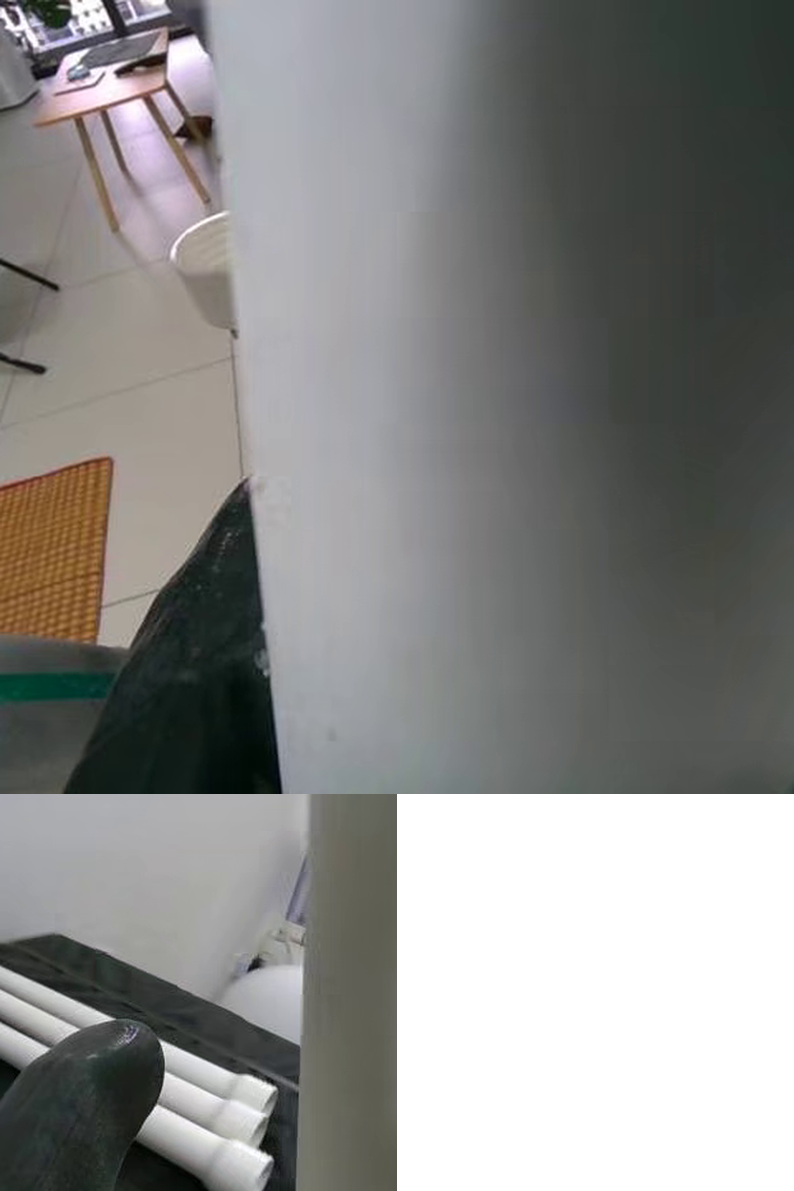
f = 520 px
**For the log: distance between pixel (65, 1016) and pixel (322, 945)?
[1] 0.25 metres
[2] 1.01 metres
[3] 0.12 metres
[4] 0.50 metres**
4

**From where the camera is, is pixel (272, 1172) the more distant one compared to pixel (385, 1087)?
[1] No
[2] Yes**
2

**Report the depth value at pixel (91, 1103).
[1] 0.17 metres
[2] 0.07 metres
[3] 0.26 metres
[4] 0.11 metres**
2

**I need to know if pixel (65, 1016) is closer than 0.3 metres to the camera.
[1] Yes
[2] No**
2

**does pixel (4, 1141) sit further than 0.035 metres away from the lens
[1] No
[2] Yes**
2

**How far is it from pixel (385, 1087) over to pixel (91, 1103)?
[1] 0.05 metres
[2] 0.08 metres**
1

